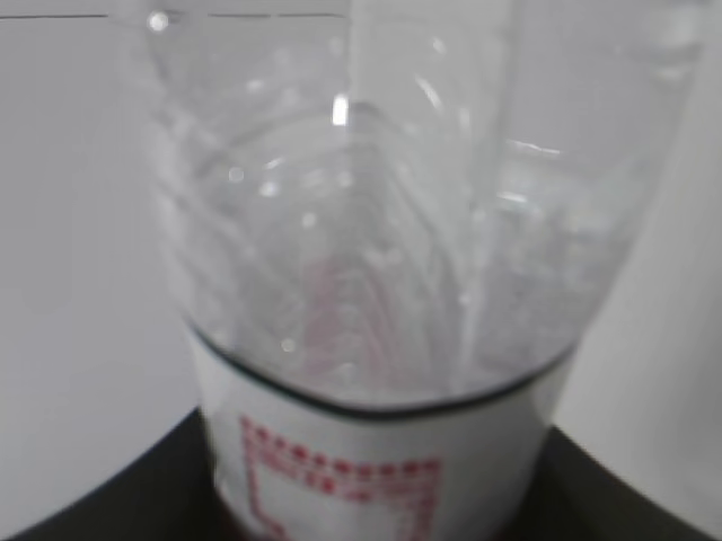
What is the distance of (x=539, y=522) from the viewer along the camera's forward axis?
0.082 metres

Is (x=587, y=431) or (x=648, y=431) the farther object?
(x=587, y=431)

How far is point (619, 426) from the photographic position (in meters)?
0.286

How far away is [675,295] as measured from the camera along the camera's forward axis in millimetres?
241

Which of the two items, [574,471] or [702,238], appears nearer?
[574,471]

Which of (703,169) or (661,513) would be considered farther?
(703,169)

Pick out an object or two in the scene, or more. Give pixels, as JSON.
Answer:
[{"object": "clear bottle", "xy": [372, 260]}]

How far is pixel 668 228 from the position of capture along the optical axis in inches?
9.60

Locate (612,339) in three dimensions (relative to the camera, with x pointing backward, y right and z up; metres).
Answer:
(-0.289, 0.130, -0.045)

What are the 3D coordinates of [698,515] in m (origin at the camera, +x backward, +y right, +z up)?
(-0.233, 0.141, -0.110)

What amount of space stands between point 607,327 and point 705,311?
70mm

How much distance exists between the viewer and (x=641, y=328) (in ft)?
0.869

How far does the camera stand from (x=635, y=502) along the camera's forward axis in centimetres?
7.5

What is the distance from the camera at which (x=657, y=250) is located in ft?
0.824

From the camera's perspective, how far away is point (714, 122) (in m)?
0.215

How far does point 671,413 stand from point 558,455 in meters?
0.197

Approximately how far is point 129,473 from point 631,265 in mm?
250

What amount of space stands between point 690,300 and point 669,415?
0.181 ft
